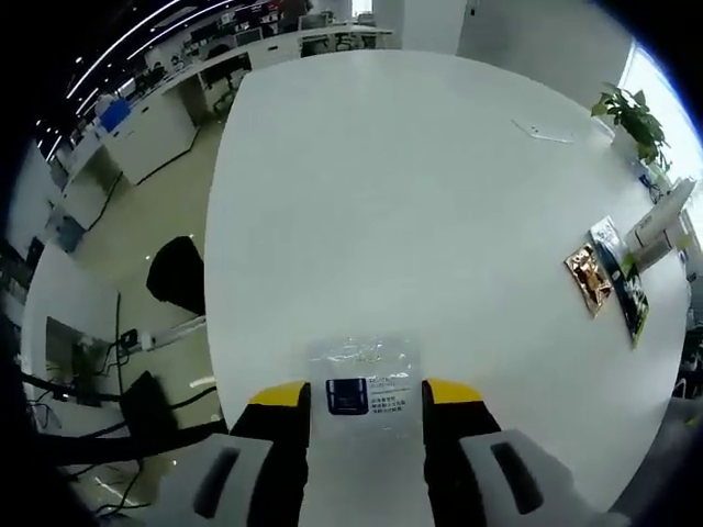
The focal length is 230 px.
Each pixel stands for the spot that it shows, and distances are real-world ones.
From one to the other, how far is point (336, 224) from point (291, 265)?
0.142ft

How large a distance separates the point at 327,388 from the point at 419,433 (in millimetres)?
59

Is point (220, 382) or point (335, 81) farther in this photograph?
point (335, 81)

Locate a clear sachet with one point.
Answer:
[363, 379]

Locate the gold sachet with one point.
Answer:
(591, 281)

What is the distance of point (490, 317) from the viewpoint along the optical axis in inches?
5.31

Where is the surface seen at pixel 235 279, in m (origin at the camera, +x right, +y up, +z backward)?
(-0.089, -0.001, -0.145)

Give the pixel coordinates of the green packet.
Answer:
[628,293]

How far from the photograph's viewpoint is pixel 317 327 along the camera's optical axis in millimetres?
133

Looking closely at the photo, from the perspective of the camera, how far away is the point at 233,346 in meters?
0.13

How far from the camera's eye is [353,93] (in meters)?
0.27

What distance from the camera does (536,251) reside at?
15.6 centimetres

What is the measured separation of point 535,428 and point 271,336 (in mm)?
190

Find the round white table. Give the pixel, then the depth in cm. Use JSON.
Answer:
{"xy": [417, 198], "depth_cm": 17.4}

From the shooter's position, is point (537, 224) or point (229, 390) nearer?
point (229, 390)

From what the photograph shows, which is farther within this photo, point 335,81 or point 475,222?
point 335,81

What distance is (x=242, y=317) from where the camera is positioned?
13.4 centimetres

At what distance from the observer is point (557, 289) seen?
5.60 inches

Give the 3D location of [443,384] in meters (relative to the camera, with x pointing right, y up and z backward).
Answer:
(0.038, -0.050, -0.096)

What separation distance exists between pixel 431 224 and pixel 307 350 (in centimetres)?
12.2

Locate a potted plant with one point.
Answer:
(632, 115)

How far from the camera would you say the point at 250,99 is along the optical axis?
28.5cm
